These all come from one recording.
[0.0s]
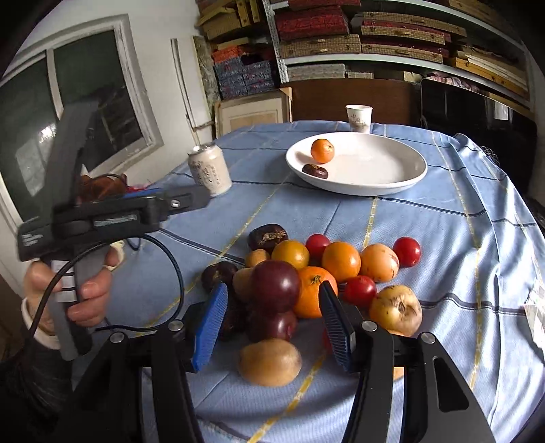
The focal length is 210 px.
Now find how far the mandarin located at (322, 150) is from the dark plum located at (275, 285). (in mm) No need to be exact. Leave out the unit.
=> 278
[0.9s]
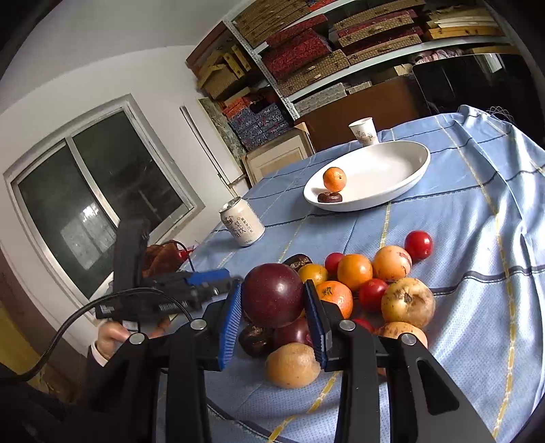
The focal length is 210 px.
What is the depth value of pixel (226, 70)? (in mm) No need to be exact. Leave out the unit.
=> 1331
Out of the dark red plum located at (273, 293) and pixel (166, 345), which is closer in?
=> pixel (166, 345)
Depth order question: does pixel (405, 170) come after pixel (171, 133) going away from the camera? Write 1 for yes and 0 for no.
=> 0
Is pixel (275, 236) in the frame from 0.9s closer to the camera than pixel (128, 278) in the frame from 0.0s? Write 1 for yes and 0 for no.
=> 0
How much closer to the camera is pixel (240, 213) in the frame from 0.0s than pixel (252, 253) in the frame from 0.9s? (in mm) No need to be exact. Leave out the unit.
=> 84
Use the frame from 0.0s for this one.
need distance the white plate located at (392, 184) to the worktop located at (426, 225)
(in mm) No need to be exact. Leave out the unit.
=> 71
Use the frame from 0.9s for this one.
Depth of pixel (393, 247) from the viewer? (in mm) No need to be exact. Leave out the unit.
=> 182
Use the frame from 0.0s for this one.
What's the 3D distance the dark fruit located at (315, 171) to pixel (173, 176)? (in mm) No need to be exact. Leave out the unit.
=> 377
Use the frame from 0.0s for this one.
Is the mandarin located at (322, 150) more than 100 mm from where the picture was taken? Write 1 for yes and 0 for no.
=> 1
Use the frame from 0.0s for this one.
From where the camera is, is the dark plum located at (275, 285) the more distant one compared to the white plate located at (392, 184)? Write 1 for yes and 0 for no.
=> 0
